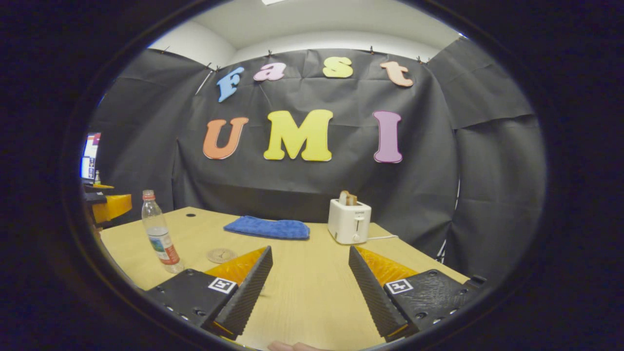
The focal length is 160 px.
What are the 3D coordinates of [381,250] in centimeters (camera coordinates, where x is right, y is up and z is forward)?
(24.6, -29.5, 47.0)

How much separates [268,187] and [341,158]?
413mm

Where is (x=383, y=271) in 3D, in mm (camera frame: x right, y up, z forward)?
(55, -83, 94)

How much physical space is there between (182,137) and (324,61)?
1202 mm

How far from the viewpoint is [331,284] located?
0.975 feet

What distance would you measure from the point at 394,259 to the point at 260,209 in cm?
69.9

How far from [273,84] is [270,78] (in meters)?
0.102

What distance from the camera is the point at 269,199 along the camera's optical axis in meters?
0.805

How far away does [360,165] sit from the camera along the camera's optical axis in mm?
764

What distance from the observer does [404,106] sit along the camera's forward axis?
2.266 ft

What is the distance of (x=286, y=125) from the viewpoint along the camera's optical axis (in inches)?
32.54

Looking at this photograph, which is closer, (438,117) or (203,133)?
(438,117)

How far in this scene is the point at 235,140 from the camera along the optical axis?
844 millimetres

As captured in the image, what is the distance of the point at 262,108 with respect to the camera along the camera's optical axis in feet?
2.787

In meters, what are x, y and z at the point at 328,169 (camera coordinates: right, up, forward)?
(0.076, 0.051, 0.794)

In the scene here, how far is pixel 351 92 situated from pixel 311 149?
482 mm

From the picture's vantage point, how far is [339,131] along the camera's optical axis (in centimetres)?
79.0

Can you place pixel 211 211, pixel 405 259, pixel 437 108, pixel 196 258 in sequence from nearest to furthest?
pixel 196 258, pixel 405 259, pixel 437 108, pixel 211 211

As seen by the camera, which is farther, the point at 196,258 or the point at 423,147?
the point at 423,147

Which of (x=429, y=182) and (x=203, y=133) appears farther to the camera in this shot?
(x=203, y=133)

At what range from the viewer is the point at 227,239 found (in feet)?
1.610

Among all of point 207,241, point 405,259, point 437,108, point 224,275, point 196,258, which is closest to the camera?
point 224,275

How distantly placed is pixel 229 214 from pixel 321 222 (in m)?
0.549
